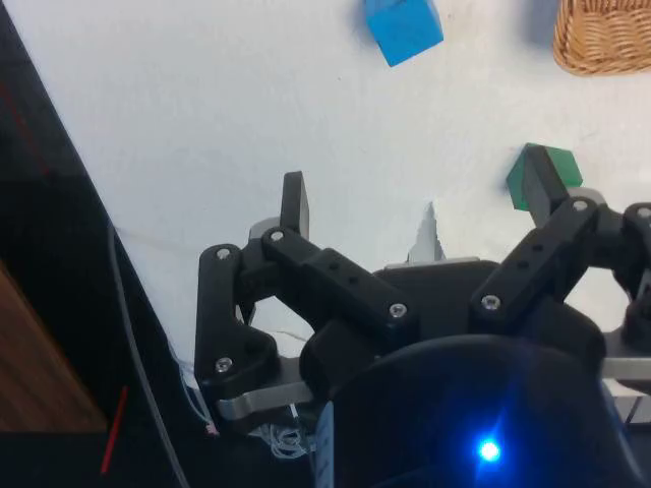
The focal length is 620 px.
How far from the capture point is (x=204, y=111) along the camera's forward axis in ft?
2.024

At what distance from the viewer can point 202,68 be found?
583 millimetres

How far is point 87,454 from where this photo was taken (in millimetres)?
1207

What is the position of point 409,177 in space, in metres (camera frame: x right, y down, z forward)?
(0.088, -0.084, 0.668)

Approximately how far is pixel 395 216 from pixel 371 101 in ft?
0.507

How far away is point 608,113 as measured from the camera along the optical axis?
1.977ft

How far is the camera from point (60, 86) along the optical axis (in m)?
0.603

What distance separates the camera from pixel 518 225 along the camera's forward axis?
0.714 m

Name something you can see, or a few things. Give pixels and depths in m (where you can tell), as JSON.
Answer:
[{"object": "blue block", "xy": [403, 26], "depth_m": 0.494}, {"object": "green block", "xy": [563, 165]}]

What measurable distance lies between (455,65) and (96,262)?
1360 millimetres

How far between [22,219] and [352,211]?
3.915 ft

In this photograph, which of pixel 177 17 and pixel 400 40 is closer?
pixel 400 40

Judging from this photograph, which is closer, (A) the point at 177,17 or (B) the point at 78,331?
(A) the point at 177,17

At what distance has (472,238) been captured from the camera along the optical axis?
0.731m

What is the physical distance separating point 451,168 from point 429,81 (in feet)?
0.353

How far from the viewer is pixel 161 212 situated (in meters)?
0.718

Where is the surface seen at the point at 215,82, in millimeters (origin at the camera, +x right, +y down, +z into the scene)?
(-107, -164, 593)

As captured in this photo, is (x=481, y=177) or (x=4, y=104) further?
(x=4, y=104)
